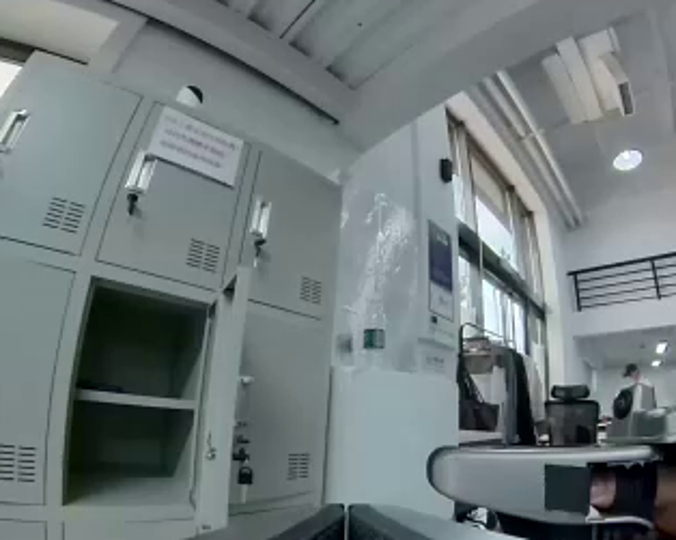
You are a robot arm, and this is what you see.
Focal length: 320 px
1. How much distance lies between the spot at pixel (250,487) and the spot at pixel (317,399), point to point, in inches?
11 inches
2. I want to know how far the spot at pixel (537,478) is from the camera. [inches]
4 inches
3. Find the depth of the spot at pixel (250,487). [inches]
23 inches
4. Estimate the camera's range to the spot at pixel (565,151). [inches]
201 inches
5. how far away is the spot at pixel (194,407) from the camera in this shot
[inches]
22 inches
